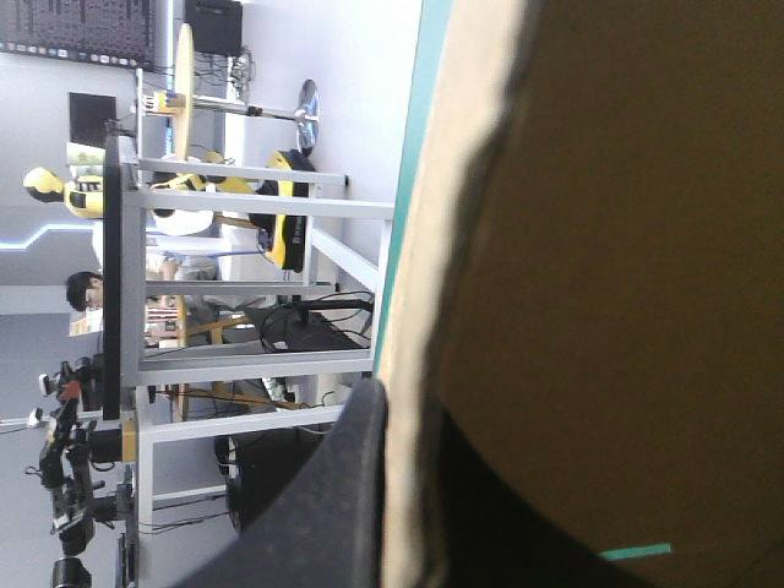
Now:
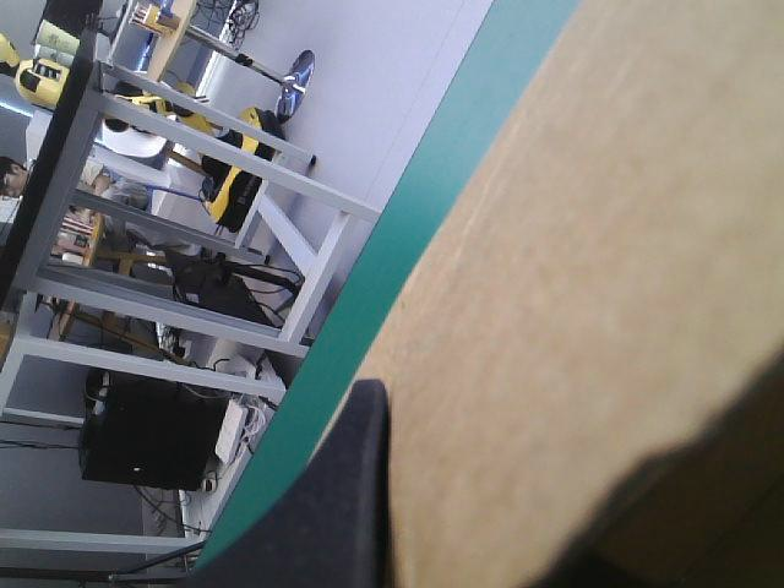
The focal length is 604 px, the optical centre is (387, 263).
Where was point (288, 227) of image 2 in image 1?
[343, 250]
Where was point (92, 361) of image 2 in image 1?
[214, 431]
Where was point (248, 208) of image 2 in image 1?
[303, 246]
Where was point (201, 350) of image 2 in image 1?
[308, 390]
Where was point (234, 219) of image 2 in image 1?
[296, 260]
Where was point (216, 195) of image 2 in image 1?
[272, 243]
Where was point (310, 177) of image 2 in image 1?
[348, 197]
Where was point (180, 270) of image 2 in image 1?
[262, 323]
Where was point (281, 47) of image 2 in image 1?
[284, 86]
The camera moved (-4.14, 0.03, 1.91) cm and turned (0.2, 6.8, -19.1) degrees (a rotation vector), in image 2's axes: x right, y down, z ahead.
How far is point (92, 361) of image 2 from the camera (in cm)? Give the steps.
In image 1: (214, 431)
Lens distortion: small
Without the rotation = (214, 431) rotated by (-0.2, -6.8, 19.1) degrees = (85, 360)
Disparity in x = 85 - 92 = -7 px, too small to triangulate
Depth ≈ 199.0 cm
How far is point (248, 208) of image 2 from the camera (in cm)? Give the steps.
In image 1: (303, 246)
Lens distortion: small
Without the rotation = (303, 246) rotated by (-0.2, -6.8, 19.1) degrees = (240, 209)
Disparity in x = 240 - 248 = -8 px, too small to triangulate
Depth ≈ 352.9 cm
